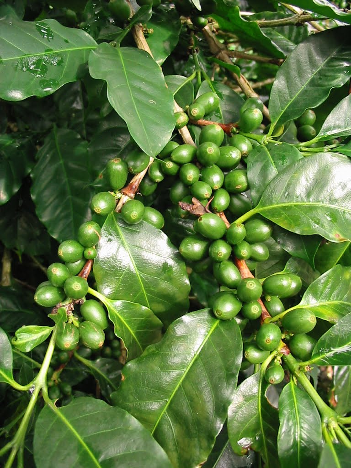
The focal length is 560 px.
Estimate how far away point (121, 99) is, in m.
0.253
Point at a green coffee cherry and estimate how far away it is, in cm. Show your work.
Location: (299, 321)
Endpoints: (281, 322), (316, 320)
Span in pixels = √((316 - 281)² + (322 - 320)²) = 35 px
Physical span ≈ 1.5 cm
Depth = focal length · physical span / span in pixels = 560 · 1.5 / 35 = 24.0 cm
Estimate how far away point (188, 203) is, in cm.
26.6
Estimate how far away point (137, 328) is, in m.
0.265
